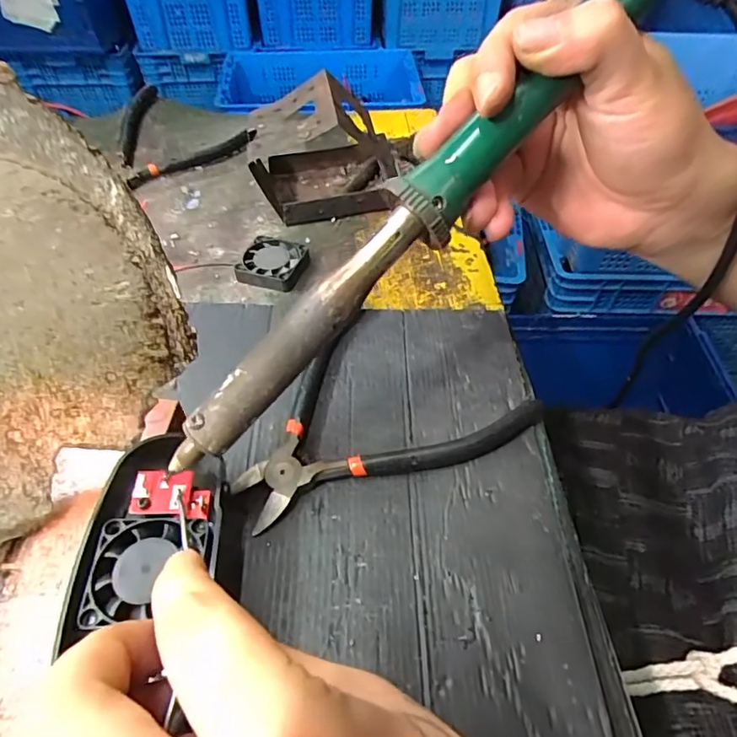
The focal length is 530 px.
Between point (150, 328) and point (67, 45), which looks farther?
point (67, 45)

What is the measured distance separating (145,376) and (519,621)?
7.44 inches

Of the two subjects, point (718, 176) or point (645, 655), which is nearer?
point (718, 176)

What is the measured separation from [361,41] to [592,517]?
5.788ft

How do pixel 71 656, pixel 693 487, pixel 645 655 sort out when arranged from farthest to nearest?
pixel 693 487 → pixel 645 655 → pixel 71 656

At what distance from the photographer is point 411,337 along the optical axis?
31.9 centimetres

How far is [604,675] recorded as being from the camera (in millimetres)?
208

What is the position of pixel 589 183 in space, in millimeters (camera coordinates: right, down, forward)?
(99, -83, 237)

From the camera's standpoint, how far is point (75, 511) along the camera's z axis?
22.5cm

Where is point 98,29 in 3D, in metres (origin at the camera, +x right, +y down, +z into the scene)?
(-0.808, -1.012, 1.576)

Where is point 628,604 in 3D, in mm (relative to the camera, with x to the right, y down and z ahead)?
(167, 152, 339)

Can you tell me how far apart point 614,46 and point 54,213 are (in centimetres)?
19.2

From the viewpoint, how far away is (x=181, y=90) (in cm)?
177.5

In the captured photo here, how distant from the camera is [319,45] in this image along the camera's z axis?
5.496 ft

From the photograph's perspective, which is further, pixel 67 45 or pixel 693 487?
pixel 67 45

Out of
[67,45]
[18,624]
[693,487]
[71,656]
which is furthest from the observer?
[67,45]

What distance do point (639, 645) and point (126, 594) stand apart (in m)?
0.296

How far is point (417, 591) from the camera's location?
0.740 ft

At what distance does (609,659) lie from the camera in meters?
0.212

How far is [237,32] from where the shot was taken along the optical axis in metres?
1.610

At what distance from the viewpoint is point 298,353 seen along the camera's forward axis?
20.3 cm

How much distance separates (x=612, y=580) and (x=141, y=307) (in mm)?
332

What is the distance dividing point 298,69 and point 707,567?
5.961 feet
